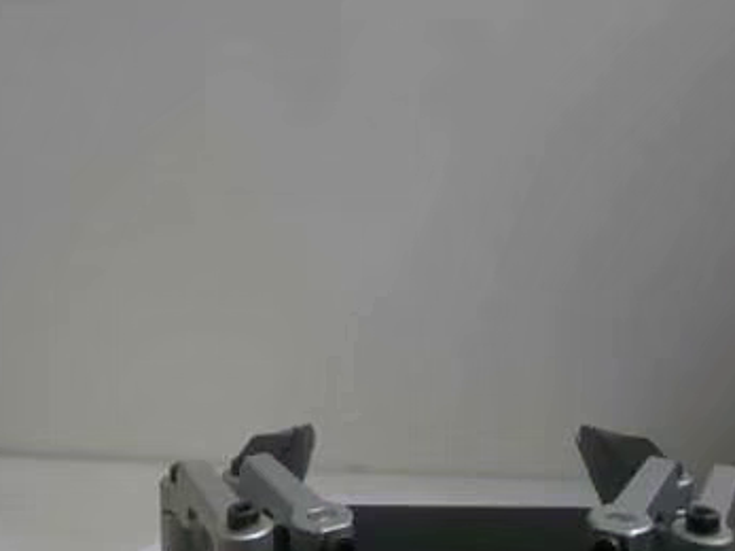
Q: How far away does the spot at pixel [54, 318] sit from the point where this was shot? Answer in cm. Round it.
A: About 65 cm.
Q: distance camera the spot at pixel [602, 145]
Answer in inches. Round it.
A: About 24 in.
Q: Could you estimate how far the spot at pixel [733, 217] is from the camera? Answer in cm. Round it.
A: About 60 cm.
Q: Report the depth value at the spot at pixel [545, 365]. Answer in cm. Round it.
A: About 62 cm.
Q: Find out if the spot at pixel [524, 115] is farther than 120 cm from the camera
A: No.
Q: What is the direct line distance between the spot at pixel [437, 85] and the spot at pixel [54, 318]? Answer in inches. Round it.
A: About 16 in.
